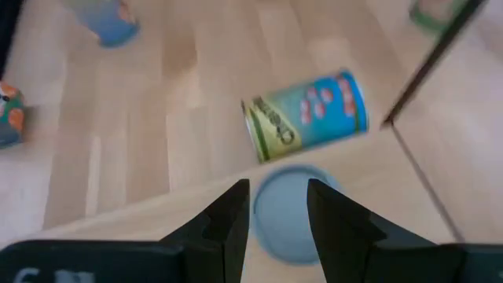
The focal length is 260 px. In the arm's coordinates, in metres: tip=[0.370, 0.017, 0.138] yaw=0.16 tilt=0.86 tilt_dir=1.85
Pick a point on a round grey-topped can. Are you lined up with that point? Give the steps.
Round grey-topped can: pixel (292, 218)
Spot straight below the gripper: (284, 221)
Offset right in the image ~ 0.006 m
Offset up in the image ~ 0.001 m
Image right, in the arm's axes = (cos(yaw), sin(yaw)) = (cos(0.16), sin(0.16)) = (0.987, 0.159)
Image up, in the arm's axes = (-sin(yaw), cos(yaw)) = (-0.159, 0.987)
Move = offset right * image right + offset up * image up = 0.006 * (0.987, 0.159) + 0.001 * (-0.159, 0.987) = (0.006, 0.002) m
Goal = tip + move = (0.370, 0.017) + (0.006, 0.002) = (0.376, 0.019) m
Distance to move = sqrt(0.006**2 + 0.002**2) = 0.006 m
Lined up (within 0.02 m)? 0.006 < 0.02, so yes
